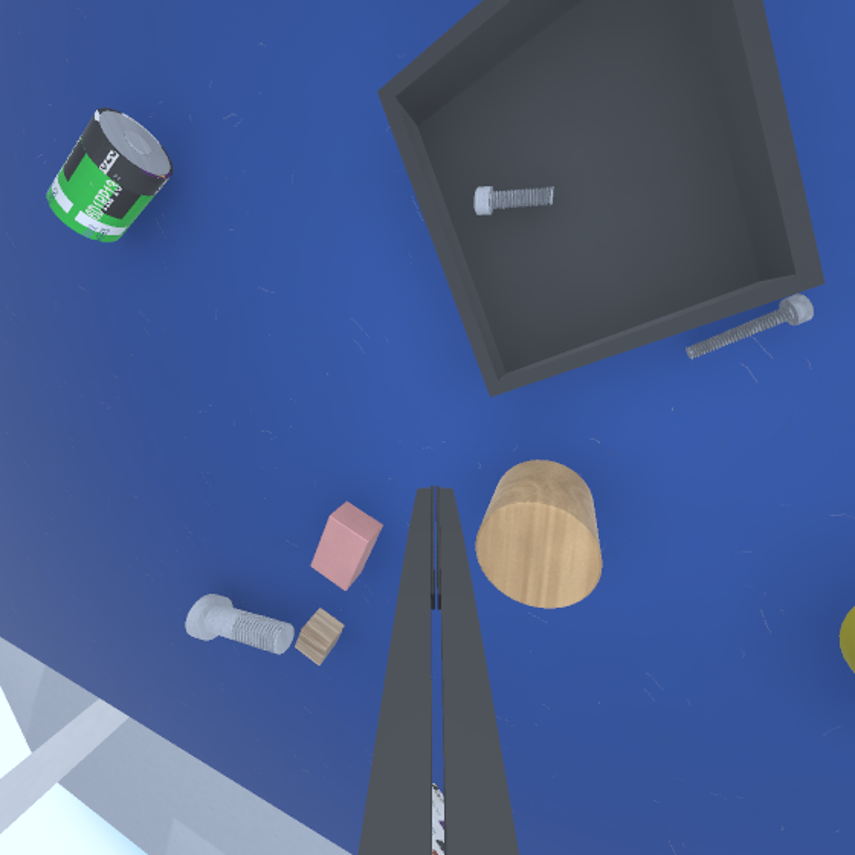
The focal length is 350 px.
Query: Tell the distance of the fingers tips to the block near column 319, row 635.
Result: approx 0.168 m
Query: The bolt near column 237, row 625: left or right of the hand?
Result: Looks like left.
Query: Would you need to slide right to line up with the block near column 345, row 545?
Result: No.
Query: After a 0.14 m push forward along its pointing axis, is the end effector still shy of the tray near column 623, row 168?
Result: No.
Query: Figure out whether the cylinder lies left or right of the hand.
Result: Right!
